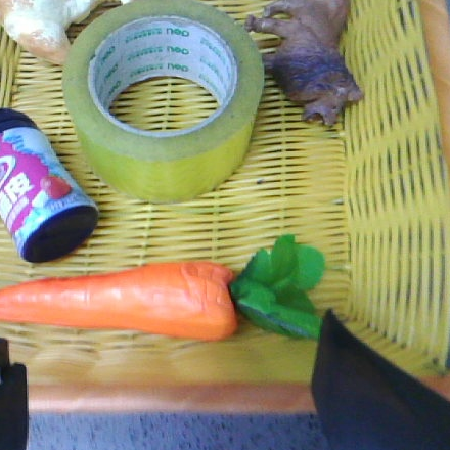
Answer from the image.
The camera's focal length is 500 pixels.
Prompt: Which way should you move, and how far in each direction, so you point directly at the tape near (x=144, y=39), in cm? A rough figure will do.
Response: 1 centimetre left and 7 centimetres up should do it.

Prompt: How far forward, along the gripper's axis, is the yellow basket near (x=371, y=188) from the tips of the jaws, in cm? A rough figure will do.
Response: About 17 centimetres along the axis.

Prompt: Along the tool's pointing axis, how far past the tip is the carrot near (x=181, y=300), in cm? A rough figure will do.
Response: It's 11 centimetres.

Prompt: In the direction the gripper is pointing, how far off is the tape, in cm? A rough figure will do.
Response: Around 23 centimetres forward.

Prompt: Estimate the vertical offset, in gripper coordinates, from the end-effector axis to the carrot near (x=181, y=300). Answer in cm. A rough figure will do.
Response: In the end effector's frame, the vertical correction needed to align with the carrot near (x=181, y=300) is 4 centimetres down.

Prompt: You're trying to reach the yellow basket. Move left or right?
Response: Right, as far as I can tell.

